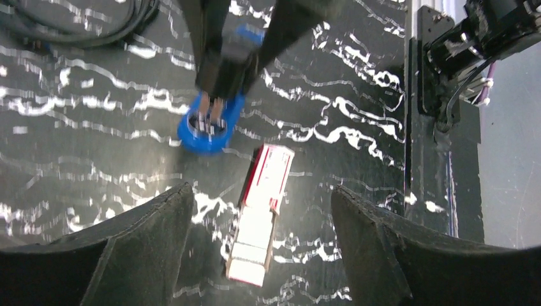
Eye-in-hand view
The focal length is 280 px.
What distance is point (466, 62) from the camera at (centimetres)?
37.9 centimetres.
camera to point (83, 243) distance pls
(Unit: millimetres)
70 millimetres.
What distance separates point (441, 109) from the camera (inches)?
15.4 inches.
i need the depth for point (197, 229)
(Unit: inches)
10.4 inches.
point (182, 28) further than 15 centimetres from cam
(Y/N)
Y.
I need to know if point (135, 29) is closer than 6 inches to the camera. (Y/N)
N.
